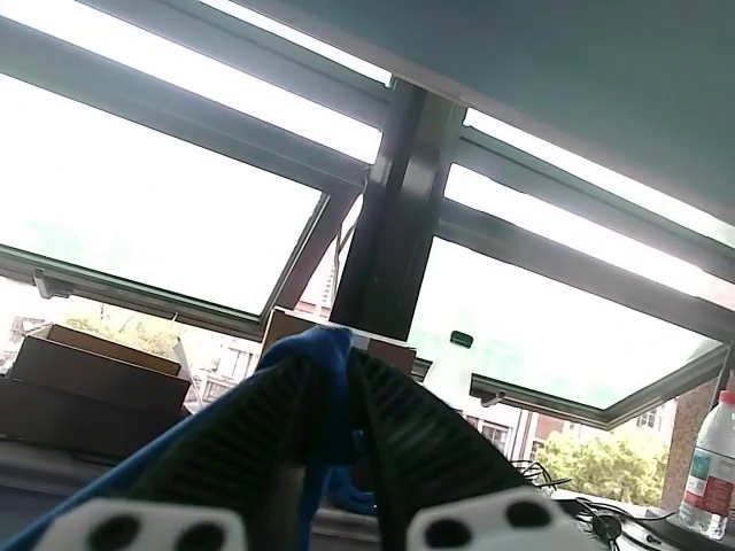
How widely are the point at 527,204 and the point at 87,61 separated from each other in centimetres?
55.5

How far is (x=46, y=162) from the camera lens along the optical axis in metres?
0.677

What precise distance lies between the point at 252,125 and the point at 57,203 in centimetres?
32.4

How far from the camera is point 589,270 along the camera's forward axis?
75.9 centimetres

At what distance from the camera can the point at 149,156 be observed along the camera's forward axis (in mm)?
672

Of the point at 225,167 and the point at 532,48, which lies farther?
the point at 225,167

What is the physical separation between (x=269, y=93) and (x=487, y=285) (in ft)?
1.509

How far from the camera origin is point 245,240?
0.765m

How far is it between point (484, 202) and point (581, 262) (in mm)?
178

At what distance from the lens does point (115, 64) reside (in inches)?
21.99

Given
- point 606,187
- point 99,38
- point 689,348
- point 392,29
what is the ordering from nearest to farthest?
1. point 392,29
2. point 99,38
3. point 606,187
4. point 689,348

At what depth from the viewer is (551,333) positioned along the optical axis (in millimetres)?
968

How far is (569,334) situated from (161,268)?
28.45 inches

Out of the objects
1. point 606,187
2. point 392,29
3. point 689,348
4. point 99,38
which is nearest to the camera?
point 392,29

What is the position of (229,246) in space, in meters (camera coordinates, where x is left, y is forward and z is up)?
(0.197, 0.773, 0.032)

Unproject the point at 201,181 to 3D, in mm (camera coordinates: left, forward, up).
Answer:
(214, 698, 115)

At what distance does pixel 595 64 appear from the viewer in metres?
0.452

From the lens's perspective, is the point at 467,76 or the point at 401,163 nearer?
the point at 467,76

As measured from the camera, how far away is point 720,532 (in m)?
0.821

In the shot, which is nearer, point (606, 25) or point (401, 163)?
point (606, 25)

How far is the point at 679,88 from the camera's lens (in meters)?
0.464

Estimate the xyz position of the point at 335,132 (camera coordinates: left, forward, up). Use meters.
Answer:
(0.031, 0.623, 0.162)

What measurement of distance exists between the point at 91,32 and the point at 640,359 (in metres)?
1.072
